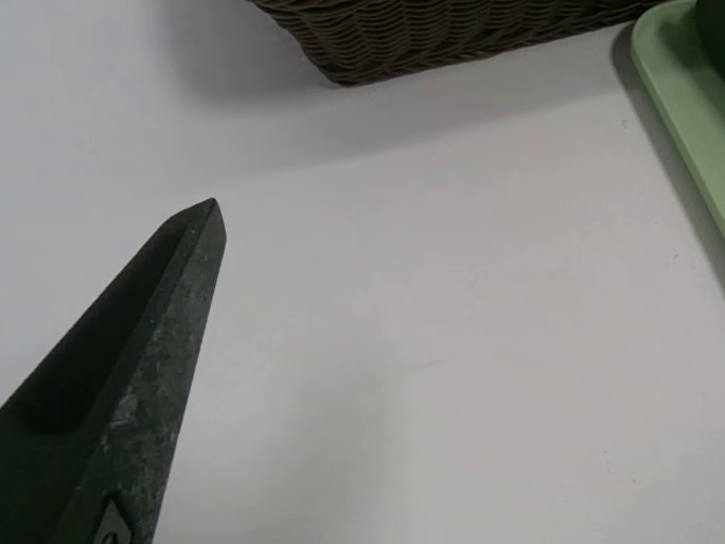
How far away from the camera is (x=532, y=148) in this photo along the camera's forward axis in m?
0.347

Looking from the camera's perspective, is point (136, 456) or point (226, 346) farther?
point (226, 346)

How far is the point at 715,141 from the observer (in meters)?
0.330

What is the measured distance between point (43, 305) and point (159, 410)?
0.282 meters

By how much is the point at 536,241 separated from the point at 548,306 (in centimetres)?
3.5

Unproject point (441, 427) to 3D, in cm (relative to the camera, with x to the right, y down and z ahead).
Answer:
(3.4, 6.5, 28.8)

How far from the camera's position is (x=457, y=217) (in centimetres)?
33.4

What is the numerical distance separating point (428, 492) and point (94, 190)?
236 mm

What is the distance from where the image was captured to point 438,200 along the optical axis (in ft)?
1.116

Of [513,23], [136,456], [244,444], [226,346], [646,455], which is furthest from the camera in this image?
[513,23]

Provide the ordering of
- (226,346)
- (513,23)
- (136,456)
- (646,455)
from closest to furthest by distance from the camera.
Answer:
(136,456) < (646,455) < (226,346) < (513,23)

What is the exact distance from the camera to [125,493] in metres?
0.081

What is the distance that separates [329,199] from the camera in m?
0.350

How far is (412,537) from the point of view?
27.0cm

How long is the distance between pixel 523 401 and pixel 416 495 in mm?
59

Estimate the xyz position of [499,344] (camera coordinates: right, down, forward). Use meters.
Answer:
(0.061, 0.032, 0.301)

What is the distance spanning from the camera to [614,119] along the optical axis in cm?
34.8

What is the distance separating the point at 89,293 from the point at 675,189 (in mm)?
292

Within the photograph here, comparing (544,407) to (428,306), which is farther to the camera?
(428,306)

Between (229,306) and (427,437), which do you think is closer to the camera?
(427,437)

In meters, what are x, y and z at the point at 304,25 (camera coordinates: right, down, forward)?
(-0.027, -0.118, 0.325)

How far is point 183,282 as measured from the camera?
10.4 centimetres

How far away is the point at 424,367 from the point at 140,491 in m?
0.223
